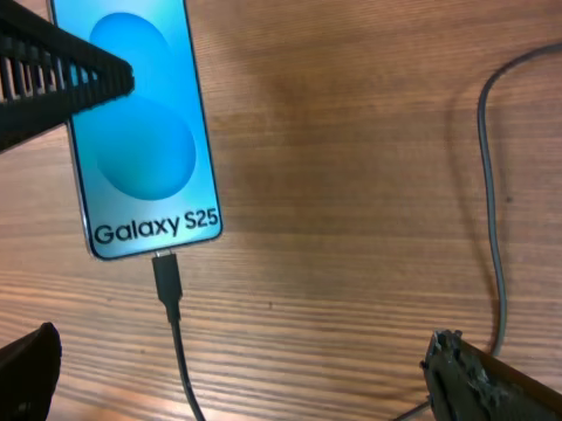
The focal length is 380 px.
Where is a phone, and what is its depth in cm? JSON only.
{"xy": [138, 138], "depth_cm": 18.7}
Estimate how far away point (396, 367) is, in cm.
25.5
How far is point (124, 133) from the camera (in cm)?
18.5
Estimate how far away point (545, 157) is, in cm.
22.6
